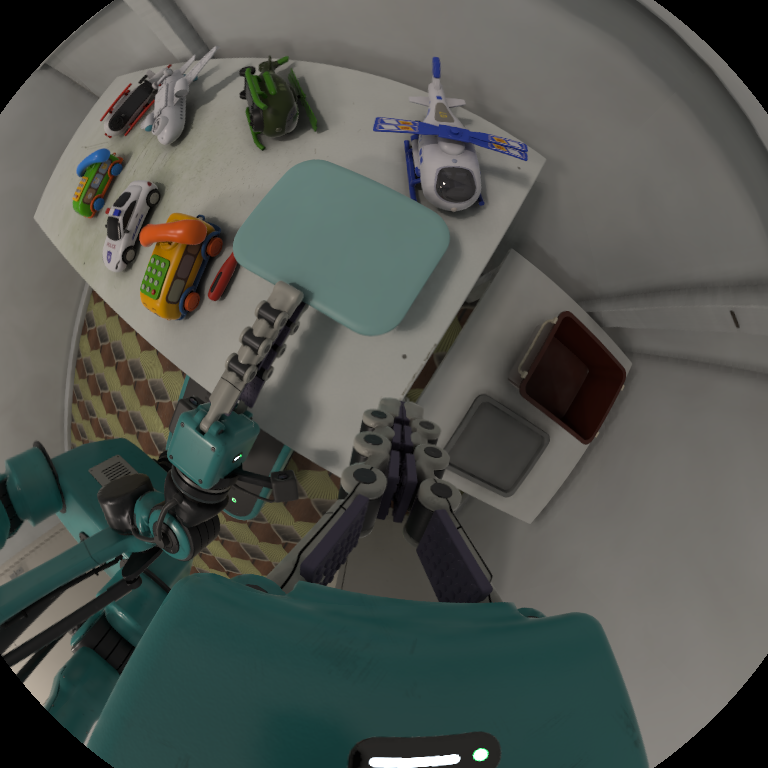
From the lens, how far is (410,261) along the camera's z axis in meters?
0.225

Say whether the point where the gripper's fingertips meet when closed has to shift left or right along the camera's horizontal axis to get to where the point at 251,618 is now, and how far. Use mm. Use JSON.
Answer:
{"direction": "left", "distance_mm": 26}

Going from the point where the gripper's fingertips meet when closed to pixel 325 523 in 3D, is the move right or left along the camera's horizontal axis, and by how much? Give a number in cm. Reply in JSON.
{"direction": "left", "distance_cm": 2.2}

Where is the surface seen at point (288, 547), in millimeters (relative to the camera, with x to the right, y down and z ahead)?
(-484, 829, 1214)

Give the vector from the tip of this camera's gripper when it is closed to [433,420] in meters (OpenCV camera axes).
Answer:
(0.103, 0.057, 0.474)

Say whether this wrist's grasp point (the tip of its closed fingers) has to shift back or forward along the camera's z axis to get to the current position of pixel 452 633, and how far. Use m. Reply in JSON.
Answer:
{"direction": "back", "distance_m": 0.116}

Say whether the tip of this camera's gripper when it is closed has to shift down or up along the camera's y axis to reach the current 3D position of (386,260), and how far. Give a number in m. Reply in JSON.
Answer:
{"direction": "up", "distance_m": 0.129}

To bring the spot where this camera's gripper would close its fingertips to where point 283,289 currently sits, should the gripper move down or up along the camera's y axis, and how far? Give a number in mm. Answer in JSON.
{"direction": "up", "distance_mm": 98}

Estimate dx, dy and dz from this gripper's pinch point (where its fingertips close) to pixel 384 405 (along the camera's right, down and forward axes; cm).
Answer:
(-0.7, -1.4, 0.1)

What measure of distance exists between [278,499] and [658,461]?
2.409ft

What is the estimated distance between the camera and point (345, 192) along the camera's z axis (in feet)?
0.719

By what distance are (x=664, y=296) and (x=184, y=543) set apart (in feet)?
2.651

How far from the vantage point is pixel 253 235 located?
21.6 centimetres

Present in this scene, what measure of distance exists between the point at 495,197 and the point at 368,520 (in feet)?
1.145

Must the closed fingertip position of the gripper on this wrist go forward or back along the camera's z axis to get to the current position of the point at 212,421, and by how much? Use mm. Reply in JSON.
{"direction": "forward", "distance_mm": 55}

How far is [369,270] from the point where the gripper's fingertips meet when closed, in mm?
143

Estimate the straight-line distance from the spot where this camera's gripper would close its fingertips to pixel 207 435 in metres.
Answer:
0.149

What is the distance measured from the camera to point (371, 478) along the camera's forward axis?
0.087 meters

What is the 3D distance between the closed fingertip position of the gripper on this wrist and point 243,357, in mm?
133

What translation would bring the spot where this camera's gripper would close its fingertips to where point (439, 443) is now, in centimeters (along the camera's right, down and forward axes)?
(12.0, 11.1, 48.3)
